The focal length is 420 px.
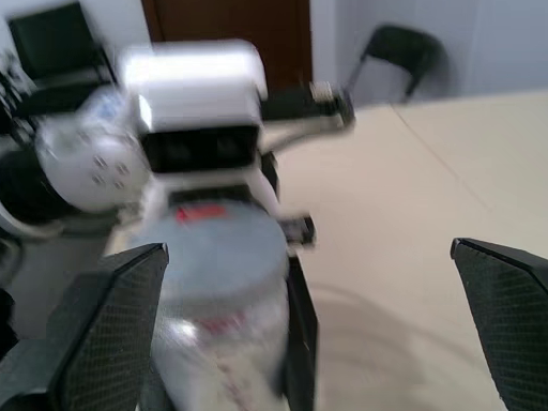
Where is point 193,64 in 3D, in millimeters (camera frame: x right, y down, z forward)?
(-25, -45, 136)

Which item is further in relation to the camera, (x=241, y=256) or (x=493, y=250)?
(x=241, y=256)

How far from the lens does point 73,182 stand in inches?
9.90

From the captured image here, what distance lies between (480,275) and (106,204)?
23.5 centimetres

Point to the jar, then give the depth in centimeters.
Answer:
(224, 390), 12.1 centimeters

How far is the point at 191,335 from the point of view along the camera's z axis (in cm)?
11.3

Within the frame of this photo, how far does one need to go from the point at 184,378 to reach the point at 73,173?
0.564 feet

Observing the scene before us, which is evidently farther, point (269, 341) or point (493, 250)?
point (269, 341)

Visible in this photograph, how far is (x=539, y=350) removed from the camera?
7.0 centimetres

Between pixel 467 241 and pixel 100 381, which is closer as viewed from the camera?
pixel 100 381

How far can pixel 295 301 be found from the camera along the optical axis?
0.491ft

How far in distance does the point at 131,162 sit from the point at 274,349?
160 millimetres

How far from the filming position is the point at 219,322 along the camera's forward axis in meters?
0.11

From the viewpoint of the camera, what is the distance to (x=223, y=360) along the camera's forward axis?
116 mm

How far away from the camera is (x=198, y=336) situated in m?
0.11

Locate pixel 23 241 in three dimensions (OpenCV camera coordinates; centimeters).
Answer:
(-17.1, 2.4, 29.0)

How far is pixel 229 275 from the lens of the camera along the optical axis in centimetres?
11.5

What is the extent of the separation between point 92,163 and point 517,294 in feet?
0.75
